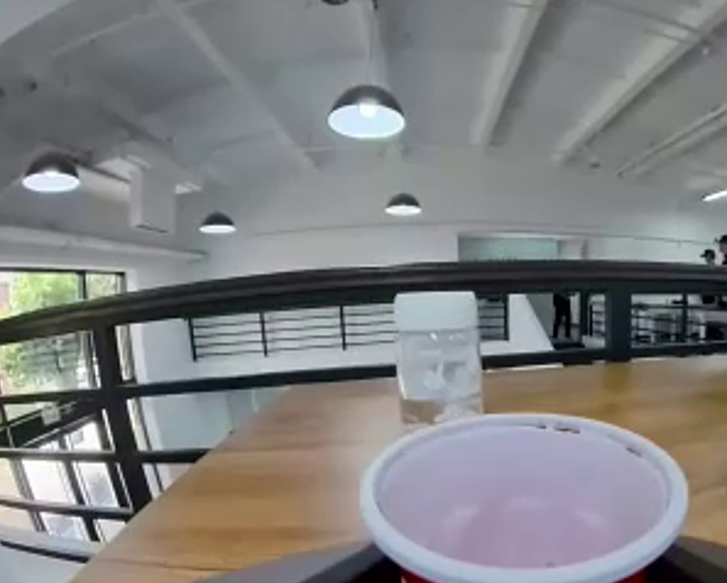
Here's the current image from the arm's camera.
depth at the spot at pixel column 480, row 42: 3644 millimetres
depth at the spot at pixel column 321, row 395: 591 millimetres
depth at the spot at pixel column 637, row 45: 2896 millimetres
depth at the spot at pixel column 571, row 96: 4239 millimetres
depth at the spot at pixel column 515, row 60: 3599 millimetres
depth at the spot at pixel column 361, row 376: 860 millimetres
